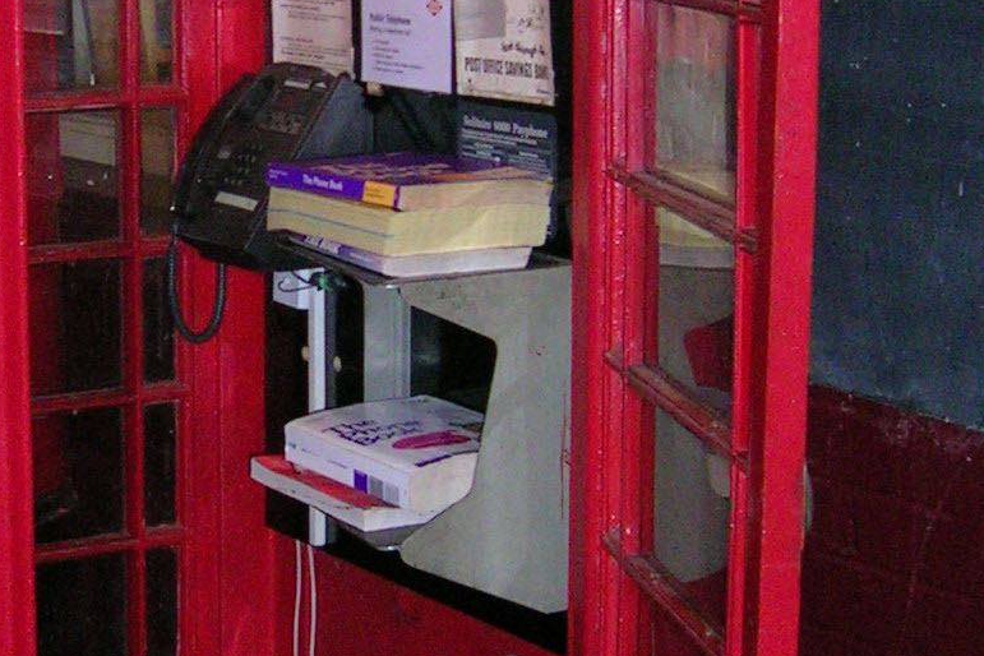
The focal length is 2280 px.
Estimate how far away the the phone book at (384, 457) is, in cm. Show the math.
Edge pixels: (288, 422), (469, 489)
Real span ≈ 29.1 cm
Apparent span = √((469 - 288)² + (489 - 422)²) = 193 px
Distance = focal length × real span / apparent span = 2280 × 29.1 / 193 = 343.8 cm
